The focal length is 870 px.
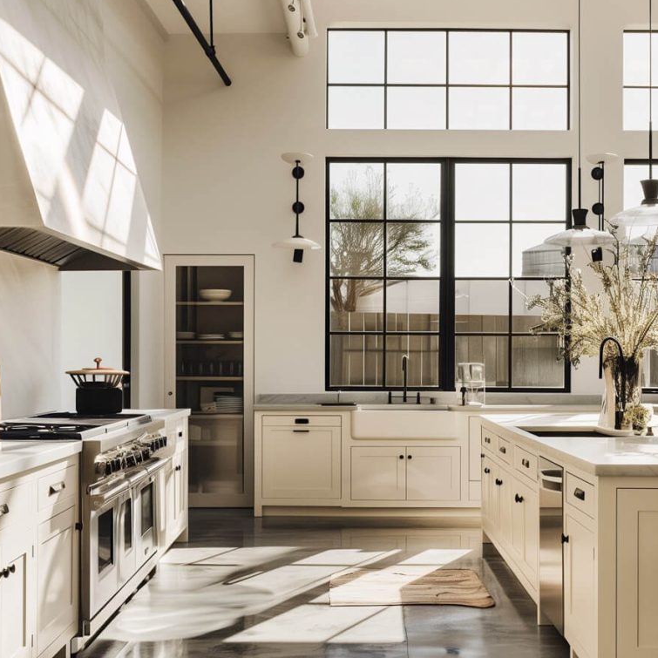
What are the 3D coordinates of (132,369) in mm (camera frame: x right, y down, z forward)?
(-1480, 300, 6683)

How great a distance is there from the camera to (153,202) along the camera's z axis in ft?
22.8

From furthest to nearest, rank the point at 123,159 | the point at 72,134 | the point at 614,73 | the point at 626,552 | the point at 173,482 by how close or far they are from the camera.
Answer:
the point at 614,73 > the point at 173,482 > the point at 123,159 > the point at 72,134 > the point at 626,552

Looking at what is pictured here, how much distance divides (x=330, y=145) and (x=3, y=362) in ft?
11.8

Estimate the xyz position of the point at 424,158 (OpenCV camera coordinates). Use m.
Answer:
(0.79, -1.41, 7.13)

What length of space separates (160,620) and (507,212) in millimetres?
4366

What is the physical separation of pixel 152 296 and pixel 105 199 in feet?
9.49

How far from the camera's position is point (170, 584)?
4860 mm

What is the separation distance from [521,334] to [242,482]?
8.44 ft

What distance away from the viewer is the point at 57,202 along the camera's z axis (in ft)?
11.1

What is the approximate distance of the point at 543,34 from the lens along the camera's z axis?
23.4 feet

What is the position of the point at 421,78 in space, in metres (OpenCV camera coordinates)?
(0.77, -2.09, 7.19)

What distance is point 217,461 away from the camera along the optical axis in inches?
282

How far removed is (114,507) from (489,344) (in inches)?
152

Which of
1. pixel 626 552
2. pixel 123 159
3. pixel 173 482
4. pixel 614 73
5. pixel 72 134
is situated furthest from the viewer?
pixel 614 73

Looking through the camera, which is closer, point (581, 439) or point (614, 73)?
point (581, 439)

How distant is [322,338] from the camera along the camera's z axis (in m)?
7.17

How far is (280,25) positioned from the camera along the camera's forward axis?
23.0ft

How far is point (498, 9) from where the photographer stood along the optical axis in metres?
7.00

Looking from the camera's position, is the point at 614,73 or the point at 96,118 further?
the point at 614,73

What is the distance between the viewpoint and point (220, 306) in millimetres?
7238

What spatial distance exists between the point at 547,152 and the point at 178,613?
465cm

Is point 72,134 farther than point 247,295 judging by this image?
No
